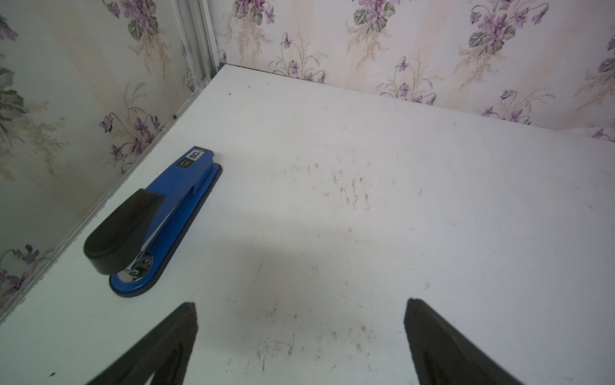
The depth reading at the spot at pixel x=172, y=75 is 0.401 meters.
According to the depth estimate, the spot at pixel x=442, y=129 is 0.391 meters from the camera.
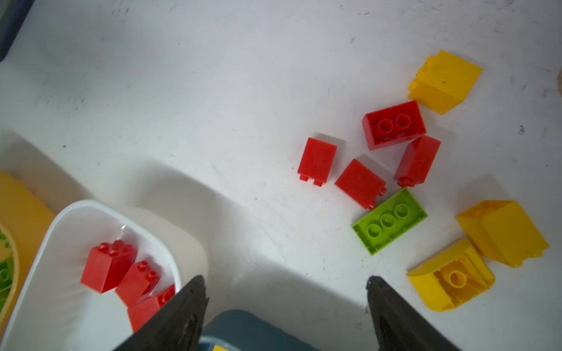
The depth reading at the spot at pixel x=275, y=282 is 0.215 meters.
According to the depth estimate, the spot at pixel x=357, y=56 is 0.224 meters from the camera.
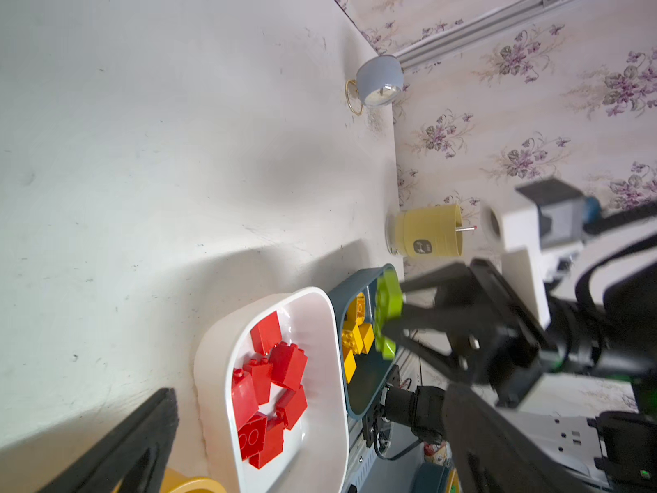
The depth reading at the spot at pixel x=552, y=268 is 0.209 meters.
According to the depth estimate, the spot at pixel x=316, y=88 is 0.449 meters from the camera.
